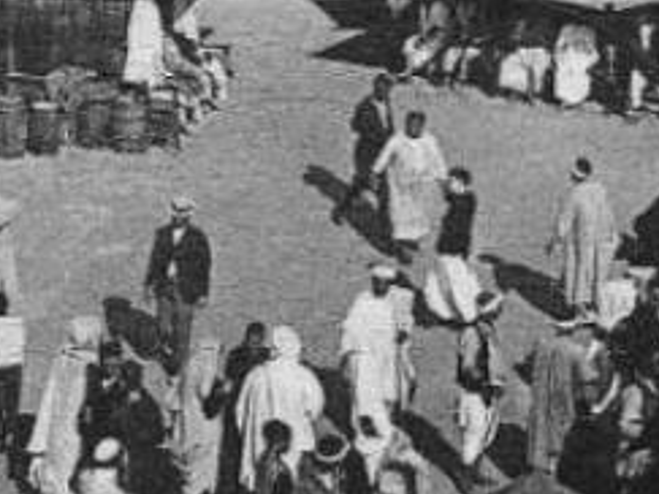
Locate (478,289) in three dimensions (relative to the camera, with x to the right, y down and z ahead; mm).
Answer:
(1198, 338, 22970)

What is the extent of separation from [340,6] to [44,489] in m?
17.9

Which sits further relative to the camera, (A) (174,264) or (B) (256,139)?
(B) (256,139)

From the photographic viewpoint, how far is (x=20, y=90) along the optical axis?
28947 millimetres

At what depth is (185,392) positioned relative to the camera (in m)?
18.7

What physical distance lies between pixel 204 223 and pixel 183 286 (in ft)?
14.1

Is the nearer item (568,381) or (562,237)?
(568,381)

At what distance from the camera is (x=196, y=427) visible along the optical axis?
18694 millimetres

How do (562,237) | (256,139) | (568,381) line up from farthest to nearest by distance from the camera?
(256,139) → (562,237) → (568,381)

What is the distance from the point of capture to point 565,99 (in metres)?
30.8

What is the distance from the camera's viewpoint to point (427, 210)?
25.0m

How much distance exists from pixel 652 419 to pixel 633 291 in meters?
2.58

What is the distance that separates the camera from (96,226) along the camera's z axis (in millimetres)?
25867

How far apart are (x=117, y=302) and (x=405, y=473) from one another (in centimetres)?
691

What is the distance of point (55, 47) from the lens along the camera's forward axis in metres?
29.5

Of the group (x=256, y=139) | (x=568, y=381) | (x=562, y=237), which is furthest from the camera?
(x=256, y=139)

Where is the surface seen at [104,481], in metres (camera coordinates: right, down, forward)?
(-1.34, 1.40, 16.80)

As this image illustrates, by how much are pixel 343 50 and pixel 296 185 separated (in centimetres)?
649

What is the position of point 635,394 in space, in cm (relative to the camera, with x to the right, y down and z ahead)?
(202, 98, 1896)

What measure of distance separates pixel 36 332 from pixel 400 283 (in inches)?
121

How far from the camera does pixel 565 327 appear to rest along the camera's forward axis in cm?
1946

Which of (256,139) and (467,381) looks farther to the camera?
(256,139)

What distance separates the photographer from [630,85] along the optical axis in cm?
3066
